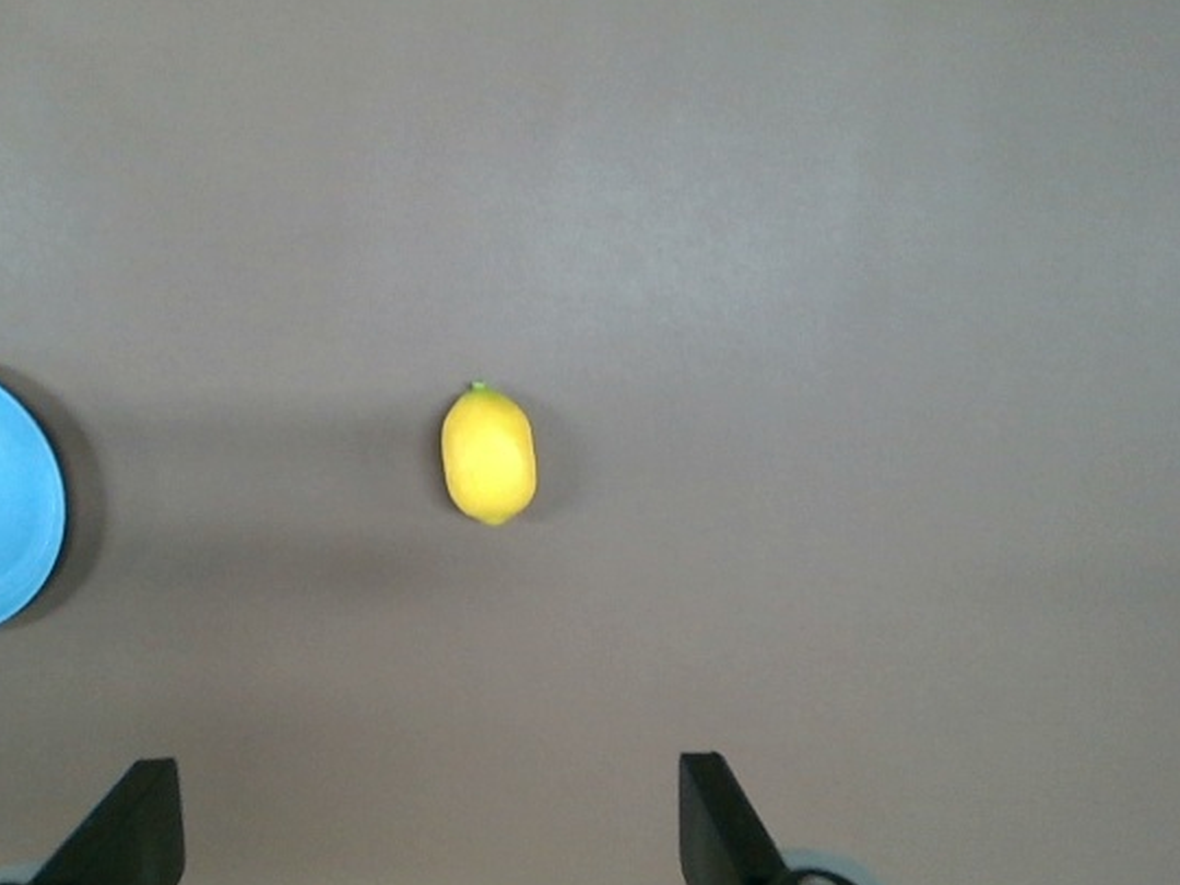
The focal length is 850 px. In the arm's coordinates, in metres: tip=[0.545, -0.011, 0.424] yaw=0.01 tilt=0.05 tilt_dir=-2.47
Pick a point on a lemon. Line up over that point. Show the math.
Lemon: at (486, 442)
Spot straight below the gripper: (490, 466)
Offset right in the picture ≈ -0.002 m
Offset up in the picture ≈ 0.015 m
Picture right, in the arm's axes = (cos(yaw), sin(yaw)) = (cos(0.01), sin(0.01)) = (1.000, 0.010)
Picture up, in the arm's axes = (-sin(yaw), cos(yaw)) = (-0.010, 1.000)
Move = offset right · picture right + offset up · picture up = -0.002 · (1.000, 0.010) + 0.015 · (-0.010, 1.000) = (-0.002, 0.015) m
New position = tip + move = (0.545, -0.011) + (-0.002, 0.015) = (0.543, 0.004) m
Distance to move = √((-0.002)² + 0.015²) = 0.015 m
Lined up to begin with (within 0.02 m)? 0.015 < 0.02, so yes
